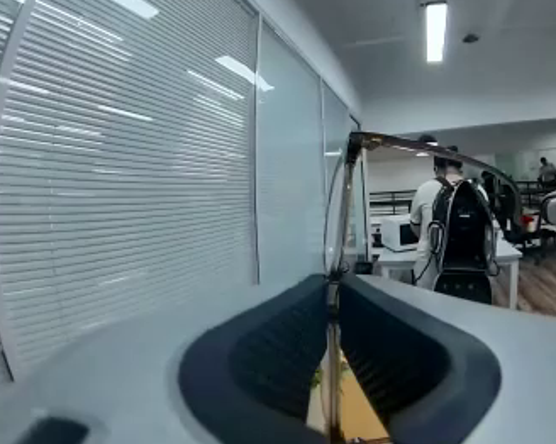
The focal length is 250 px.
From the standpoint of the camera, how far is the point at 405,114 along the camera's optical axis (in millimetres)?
3463

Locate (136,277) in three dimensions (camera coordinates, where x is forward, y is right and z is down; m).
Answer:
(0.819, -0.450, 0.189)

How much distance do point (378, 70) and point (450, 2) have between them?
162.9cm

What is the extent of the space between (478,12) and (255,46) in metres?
3.275

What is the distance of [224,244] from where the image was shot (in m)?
1.191

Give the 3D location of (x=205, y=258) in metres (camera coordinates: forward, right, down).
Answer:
(1.094, -0.295, 0.154)

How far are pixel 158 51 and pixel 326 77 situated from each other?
1.948 metres

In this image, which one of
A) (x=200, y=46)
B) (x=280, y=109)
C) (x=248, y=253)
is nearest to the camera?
(x=200, y=46)

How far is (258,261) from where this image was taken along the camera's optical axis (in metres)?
1.418

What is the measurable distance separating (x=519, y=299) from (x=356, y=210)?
7.383 ft

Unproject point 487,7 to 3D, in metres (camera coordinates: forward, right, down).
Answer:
(1.795, 2.637, -2.619)

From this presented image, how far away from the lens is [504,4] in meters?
1.640

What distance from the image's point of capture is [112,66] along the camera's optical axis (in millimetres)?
644

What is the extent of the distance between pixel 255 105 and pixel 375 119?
311.6 centimetres

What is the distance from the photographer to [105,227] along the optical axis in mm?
722

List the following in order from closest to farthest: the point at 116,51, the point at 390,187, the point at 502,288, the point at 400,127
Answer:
the point at 116,51, the point at 502,288, the point at 400,127, the point at 390,187

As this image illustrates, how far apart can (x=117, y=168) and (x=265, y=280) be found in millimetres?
976

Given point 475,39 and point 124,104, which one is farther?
point 475,39

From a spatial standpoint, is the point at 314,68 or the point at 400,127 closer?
the point at 314,68

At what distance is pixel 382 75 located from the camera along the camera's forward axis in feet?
11.330

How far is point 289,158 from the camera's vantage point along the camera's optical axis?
168.1 centimetres

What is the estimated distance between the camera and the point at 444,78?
9.923 feet

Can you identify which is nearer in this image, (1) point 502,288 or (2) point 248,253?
(2) point 248,253
